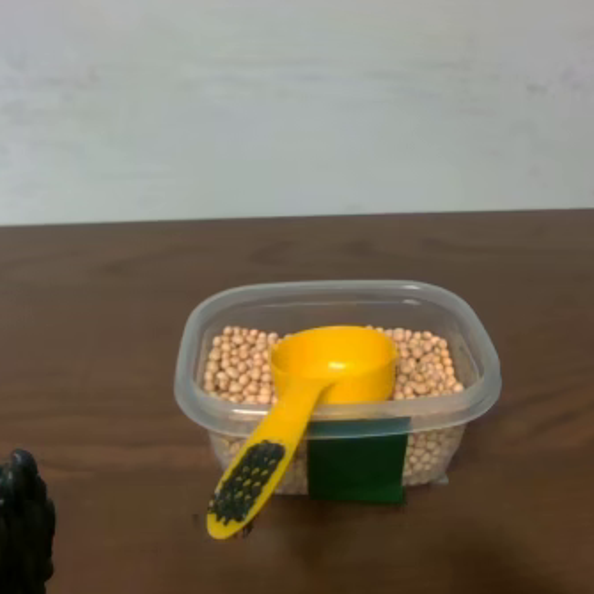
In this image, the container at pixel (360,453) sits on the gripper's right.
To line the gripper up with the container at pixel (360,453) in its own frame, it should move 2 centimeters to the right and 10 centimeters down.
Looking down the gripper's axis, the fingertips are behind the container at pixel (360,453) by 15 centimeters.
